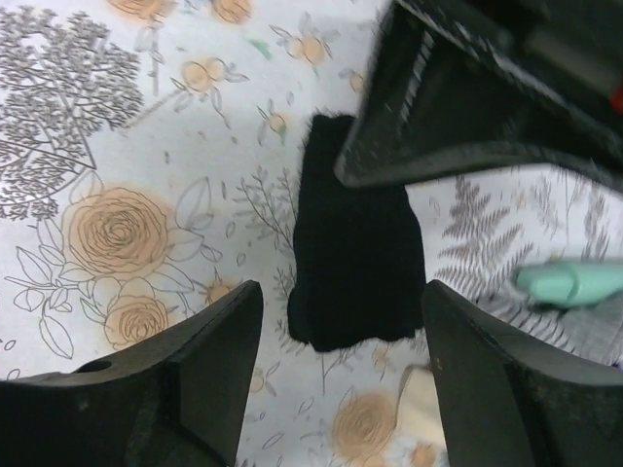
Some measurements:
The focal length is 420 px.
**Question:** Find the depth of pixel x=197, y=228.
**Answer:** Around 20.0 cm

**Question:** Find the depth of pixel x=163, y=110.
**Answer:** Around 19.1 cm

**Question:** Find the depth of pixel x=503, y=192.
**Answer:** Around 27.8 cm

